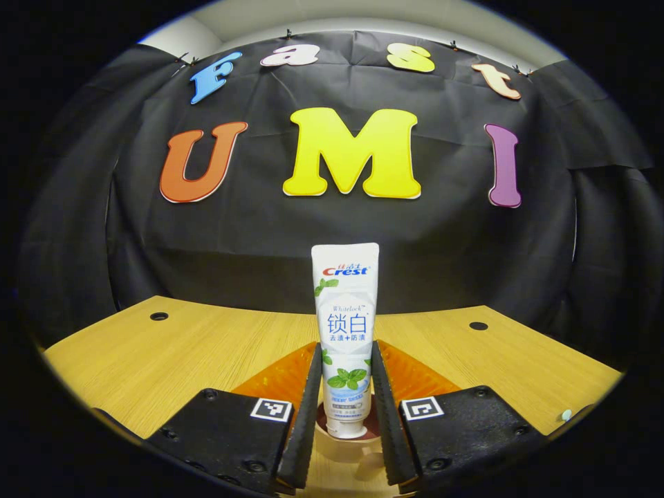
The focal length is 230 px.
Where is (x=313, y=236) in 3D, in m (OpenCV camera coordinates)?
(-0.045, -0.033, 0.535)

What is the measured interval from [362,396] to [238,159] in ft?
2.041

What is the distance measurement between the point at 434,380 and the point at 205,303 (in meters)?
0.629

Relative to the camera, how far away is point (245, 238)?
53.1cm

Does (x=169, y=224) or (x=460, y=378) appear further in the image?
(x=169, y=224)

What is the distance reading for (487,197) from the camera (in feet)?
1.614

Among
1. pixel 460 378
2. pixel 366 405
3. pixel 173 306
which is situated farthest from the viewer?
pixel 173 306

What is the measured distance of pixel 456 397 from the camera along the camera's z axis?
5.9 centimetres

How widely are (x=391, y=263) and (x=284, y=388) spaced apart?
48.2 cm

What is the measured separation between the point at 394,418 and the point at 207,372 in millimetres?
310

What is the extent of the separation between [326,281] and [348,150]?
1.638 ft

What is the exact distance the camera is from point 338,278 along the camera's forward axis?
0.122m

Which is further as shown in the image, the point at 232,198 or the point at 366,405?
the point at 232,198

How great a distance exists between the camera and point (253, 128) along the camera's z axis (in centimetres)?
51.6

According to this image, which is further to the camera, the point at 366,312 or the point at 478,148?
the point at 478,148

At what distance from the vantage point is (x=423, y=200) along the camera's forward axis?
513mm

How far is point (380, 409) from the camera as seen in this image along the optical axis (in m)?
0.070

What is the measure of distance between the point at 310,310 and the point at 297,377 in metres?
0.471

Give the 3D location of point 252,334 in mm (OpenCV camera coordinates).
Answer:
(-163, 191, 392)

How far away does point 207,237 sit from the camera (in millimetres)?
526

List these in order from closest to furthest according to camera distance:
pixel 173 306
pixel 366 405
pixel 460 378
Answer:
pixel 366 405 < pixel 460 378 < pixel 173 306

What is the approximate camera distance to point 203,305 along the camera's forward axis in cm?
51.9

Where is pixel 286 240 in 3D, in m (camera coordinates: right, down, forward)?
(-0.113, -0.024, 0.535)
